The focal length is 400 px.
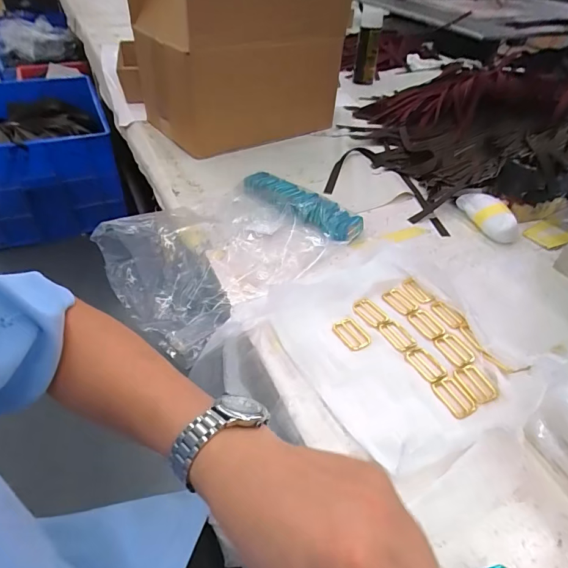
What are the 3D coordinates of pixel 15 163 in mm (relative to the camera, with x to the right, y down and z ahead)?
(-1056, -472, 1581)

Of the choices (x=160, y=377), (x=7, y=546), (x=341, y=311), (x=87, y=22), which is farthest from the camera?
(x=87, y=22)

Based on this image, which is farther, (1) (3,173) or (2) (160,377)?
(1) (3,173)

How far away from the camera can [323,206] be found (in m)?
0.63

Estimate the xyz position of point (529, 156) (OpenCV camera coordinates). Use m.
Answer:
(0.413, -0.215, 0.674)

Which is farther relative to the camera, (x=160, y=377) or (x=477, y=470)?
(x=477, y=470)

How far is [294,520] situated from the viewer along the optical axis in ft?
0.68

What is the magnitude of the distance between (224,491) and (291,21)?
696 millimetres

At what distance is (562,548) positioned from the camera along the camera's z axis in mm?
327

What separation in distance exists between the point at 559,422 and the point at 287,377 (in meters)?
0.25

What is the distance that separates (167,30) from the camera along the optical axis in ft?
2.27

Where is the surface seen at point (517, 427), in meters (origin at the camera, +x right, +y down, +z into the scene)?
(0.218, 0.134, 0.376)

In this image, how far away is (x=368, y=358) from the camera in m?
0.46

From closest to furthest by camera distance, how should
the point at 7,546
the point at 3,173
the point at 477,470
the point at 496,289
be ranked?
the point at 7,546
the point at 477,470
the point at 496,289
the point at 3,173

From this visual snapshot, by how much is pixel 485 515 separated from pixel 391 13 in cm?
172.9

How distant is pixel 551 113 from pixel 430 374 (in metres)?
0.71

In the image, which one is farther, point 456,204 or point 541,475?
point 456,204

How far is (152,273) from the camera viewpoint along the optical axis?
1.757 ft

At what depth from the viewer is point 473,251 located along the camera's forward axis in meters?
0.63

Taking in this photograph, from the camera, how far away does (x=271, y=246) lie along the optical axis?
59.5cm

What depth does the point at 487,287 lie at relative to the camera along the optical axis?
22.61 inches

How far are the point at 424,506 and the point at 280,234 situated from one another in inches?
15.56

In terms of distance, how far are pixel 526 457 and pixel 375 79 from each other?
3.923 ft
